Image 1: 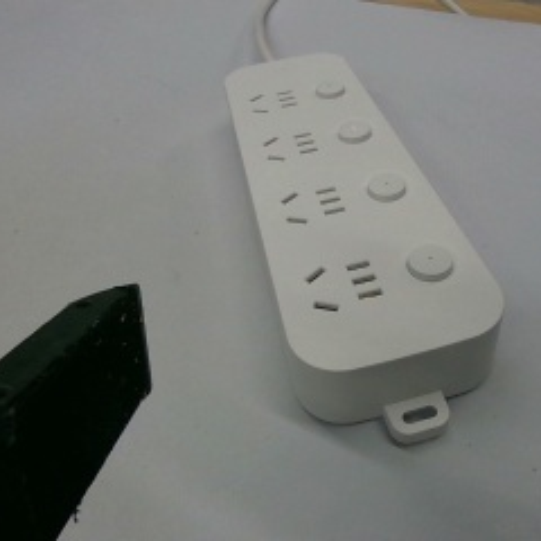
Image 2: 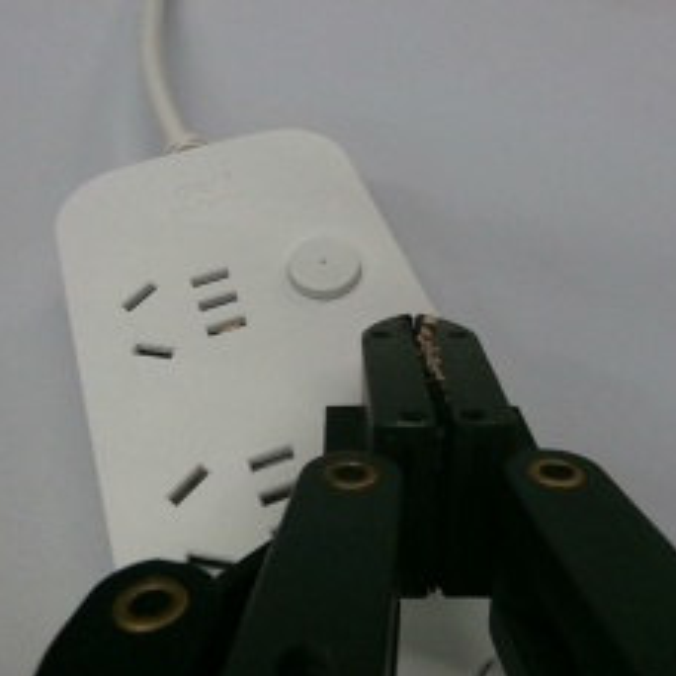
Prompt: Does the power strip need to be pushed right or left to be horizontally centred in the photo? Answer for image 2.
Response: Right

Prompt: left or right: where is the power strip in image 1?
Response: Right

